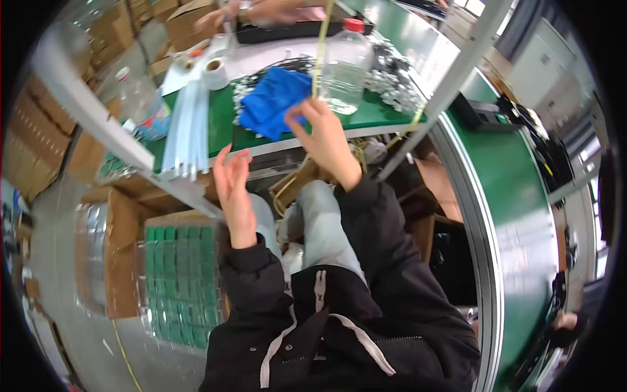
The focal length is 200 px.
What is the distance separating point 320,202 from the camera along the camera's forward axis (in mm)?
586

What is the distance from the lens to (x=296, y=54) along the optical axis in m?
0.47

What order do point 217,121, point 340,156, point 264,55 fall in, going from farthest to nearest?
point 264,55, point 217,121, point 340,156

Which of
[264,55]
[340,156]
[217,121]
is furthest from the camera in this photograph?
[264,55]

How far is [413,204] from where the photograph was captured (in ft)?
3.26

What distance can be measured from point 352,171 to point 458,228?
63.4 cm

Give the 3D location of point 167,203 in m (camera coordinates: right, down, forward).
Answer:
(-0.962, 0.056, 1.131)

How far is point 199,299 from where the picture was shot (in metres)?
0.68

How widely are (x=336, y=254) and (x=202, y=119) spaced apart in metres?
0.49

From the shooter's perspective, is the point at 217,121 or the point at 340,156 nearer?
the point at 340,156

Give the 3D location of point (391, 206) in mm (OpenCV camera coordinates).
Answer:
(133, 17, 300)

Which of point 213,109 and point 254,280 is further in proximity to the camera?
point 213,109

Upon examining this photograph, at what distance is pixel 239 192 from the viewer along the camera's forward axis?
0.880ft

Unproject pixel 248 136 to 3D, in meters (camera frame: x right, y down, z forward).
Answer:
(-0.131, -0.129, 0.411)

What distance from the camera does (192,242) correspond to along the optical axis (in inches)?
30.50

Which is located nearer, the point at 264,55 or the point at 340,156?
the point at 340,156

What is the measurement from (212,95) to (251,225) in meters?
0.40

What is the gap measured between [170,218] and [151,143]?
0.55m

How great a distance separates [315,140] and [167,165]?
1.116ft

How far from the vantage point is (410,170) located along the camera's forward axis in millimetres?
1204

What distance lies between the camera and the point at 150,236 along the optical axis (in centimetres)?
76.7

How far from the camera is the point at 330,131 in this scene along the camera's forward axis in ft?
0.91

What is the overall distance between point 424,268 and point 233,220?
1.051 feet
